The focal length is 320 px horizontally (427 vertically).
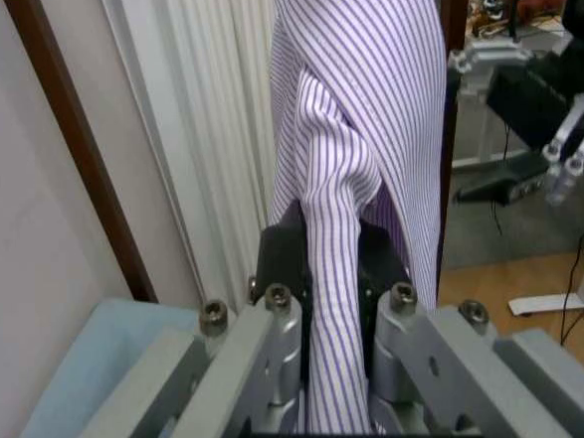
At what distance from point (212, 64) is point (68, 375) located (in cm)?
68.6

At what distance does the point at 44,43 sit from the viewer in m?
0.60

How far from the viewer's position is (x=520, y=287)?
1410 millimetres

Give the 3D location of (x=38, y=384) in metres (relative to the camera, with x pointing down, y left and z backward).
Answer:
(0.219, 0.446, -0.552)

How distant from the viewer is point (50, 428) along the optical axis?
0.50m

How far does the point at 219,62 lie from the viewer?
94.2 centimetres

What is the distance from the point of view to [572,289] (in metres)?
1.34

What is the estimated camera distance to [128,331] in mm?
661

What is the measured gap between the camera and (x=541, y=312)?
1305 mm

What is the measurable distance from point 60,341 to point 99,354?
7.4 centimetres

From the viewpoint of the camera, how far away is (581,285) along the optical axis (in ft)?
4.28

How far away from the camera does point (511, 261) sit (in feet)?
4.95

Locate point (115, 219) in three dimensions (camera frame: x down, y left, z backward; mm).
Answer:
(2, 393, -710)

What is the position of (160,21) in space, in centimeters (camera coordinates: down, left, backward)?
(-40.3, 35.7, -87.1)
